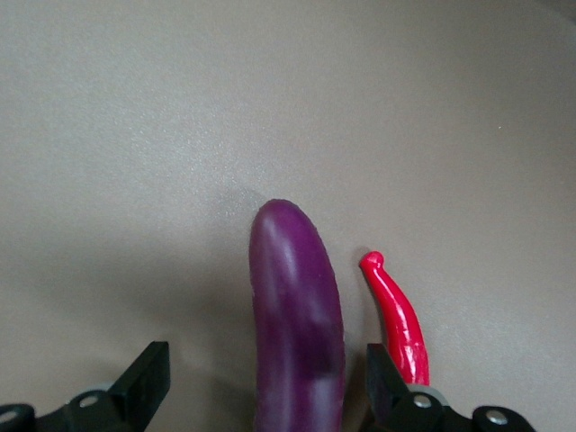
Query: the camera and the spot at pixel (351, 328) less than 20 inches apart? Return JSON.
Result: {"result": true}
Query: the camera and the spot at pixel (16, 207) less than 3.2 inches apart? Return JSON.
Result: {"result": false}
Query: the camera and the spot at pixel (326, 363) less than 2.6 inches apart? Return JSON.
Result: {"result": false}
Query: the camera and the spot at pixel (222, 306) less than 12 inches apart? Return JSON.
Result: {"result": true}
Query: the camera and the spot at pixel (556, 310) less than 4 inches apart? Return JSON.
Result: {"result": false}
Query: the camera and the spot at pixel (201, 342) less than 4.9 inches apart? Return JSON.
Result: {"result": false}
